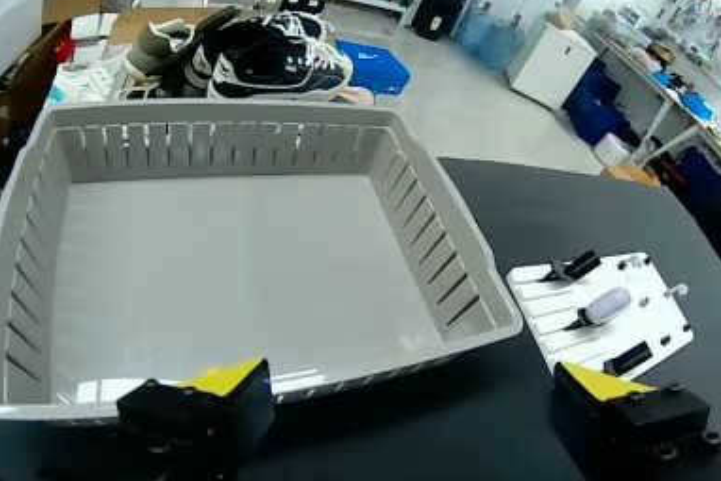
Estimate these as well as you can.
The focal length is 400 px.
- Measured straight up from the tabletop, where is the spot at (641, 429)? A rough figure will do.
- It's 22 centimeters up.
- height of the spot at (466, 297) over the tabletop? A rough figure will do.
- It's 5 centimeters up.
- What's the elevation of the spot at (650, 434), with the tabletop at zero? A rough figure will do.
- Its height is 22 centimeters.
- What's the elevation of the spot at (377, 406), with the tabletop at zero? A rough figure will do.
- It's 0 centimeters up.
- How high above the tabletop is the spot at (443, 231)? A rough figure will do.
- It's 5 centimeters up.
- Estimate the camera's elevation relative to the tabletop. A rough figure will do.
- The camera is at 27 centimeters.
